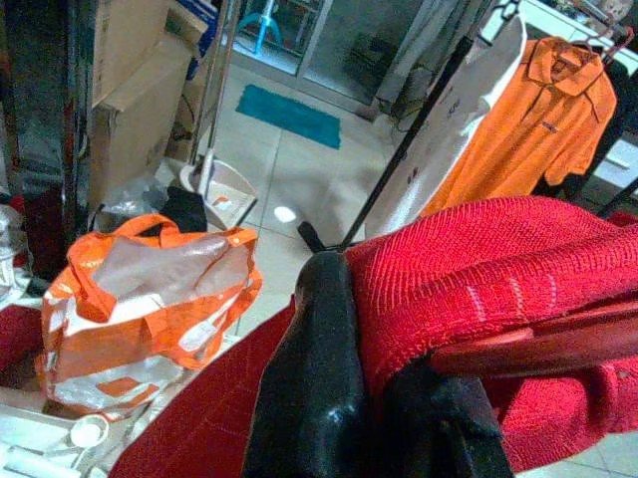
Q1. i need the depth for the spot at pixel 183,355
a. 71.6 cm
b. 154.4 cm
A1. a

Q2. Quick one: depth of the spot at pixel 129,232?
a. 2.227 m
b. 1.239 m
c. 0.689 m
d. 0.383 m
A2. c

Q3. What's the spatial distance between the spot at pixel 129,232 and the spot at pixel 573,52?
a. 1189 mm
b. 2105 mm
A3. a

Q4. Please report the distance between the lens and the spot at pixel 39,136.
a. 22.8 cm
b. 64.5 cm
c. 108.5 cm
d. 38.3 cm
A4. b

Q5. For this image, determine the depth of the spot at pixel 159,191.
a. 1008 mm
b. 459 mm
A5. a

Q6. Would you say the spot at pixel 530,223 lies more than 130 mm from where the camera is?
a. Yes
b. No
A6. b

